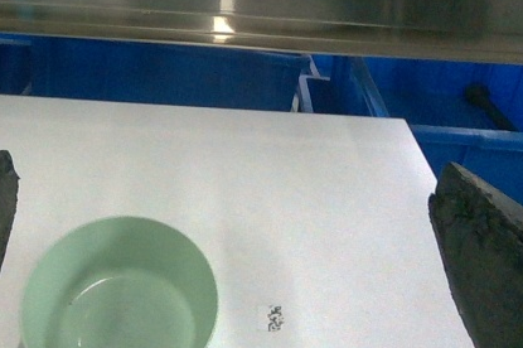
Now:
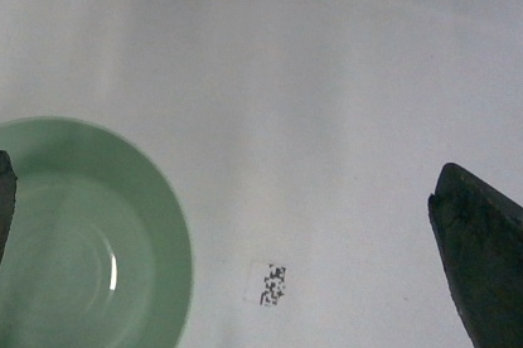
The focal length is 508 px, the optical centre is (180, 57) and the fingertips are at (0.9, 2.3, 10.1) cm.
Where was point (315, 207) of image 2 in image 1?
[291, 267]
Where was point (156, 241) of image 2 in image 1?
[190, 298]
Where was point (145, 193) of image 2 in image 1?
[177, 266]
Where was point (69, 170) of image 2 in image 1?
[122, 265]
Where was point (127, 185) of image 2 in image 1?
[163, 267]
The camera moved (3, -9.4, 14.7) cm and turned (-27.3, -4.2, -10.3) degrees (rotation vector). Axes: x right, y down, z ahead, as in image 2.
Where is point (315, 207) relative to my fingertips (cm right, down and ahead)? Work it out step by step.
In image 1: (291, 267)
Lens distortion: small
Corrected for the turn = (291, 267) rotated by (27.3, 4.2, 10.3) degrees = (304, 35)
Parallax in y = 35 − 207 = -172 px
Pixels from centre = 35 − 57 = -22 px
Depth = (focal length × move down − pixels from centre × move ahead) / parallax = (508 × (-9.4) − (-22) × 14.7) / (-172) = (-4775.2 − (-323.4)) / (-172) = -4451.8 / (-172) = 25.9 cm
Right of the camera = (x − centre x) × depth / focal length = (315 − 180) × 25.9 / 508 = 6.9 cm
Down from the camera = (y − centre y) × depth / focal length = (207 − 57) × 25.9 / 508 = 7.6 cm
Offset = (right, down, depth) − fingertips = (6.9, 7.6, 25.9) − (0.9, 2.3, 10.1) = (6.0, 5.3, 15.8) cm
Would the fingertips close on that exact spot? no
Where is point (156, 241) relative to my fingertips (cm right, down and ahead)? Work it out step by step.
In image 1: (190, 298)
Lens distortion: small
Corrected for the turn = (190, 298) rotated by (27.3, 4.2, 10.3) degrees = (207, 43)
Parallax in y = 43 − 241 = -198 px
Pixels from centre = 43 − 57 = -14 px
Depth = (focal length × move down − pixels from centre × move ahead) / parallax = (508 × (-9.4) − (-14) × 14.7) / (-198) = (-4775.2 − (-205.8)) / (-198) = -4569.4 / (-198) = 23.1 cm
Right of the camera = (x − centre x) × depth / focal length = (156 − 180) × 23.1 / 508 = -1.1 cm
Down from the camera = (y − centre y) × depth / focal length = (241 − 57) × 23.1 / 508 = 8.4 cm
Offset = (right, down, depth) − fingertips = (-1.1, 8.4, 23.1) − (0.9, 2.3, 10.1) = (-2.0, 6.1, 13.0) cm
Would the fingertips close on that exact spot? no
